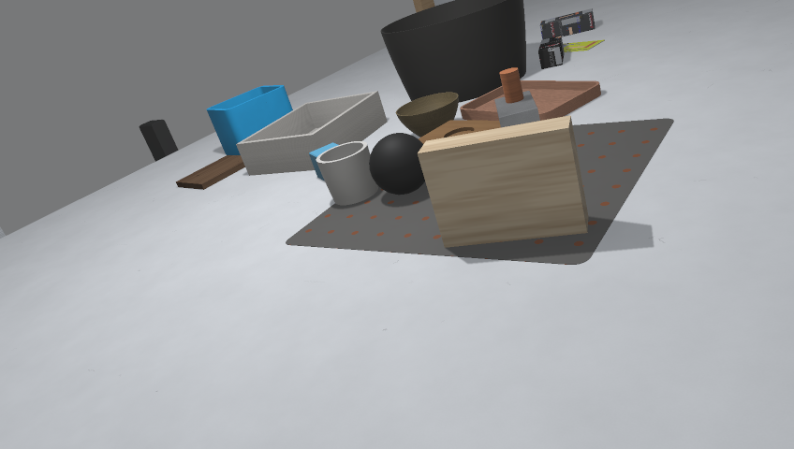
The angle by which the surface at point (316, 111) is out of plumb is 0°.
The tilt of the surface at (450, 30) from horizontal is 86°.
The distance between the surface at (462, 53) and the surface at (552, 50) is 16.4 cm.
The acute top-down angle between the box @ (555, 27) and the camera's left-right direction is 16°.
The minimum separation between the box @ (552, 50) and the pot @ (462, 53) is 2.0 cm.
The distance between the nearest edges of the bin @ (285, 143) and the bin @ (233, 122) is 3.8 cm.
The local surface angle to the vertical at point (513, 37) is 8°.
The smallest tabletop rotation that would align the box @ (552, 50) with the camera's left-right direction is 74°.
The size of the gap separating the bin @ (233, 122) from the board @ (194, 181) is 1.1 cm.
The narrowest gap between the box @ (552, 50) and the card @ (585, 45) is 0.5 cm.
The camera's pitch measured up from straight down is 66°.
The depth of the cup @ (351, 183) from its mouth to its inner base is 4.7 cm.
